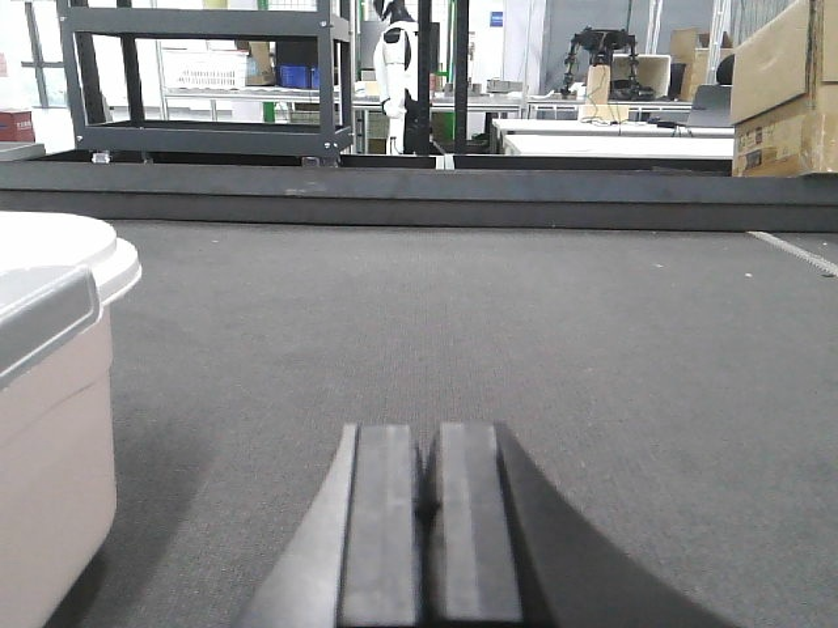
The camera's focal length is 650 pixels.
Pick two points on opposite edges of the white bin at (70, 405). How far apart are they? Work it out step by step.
Real span ~ 16.4 cm
Endpoints: (70, 216), (70, 586)
Span in the image = 586 - 216 = 370 px
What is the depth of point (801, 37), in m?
0.908
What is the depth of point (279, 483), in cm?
37.7
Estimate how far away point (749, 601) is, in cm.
29.4
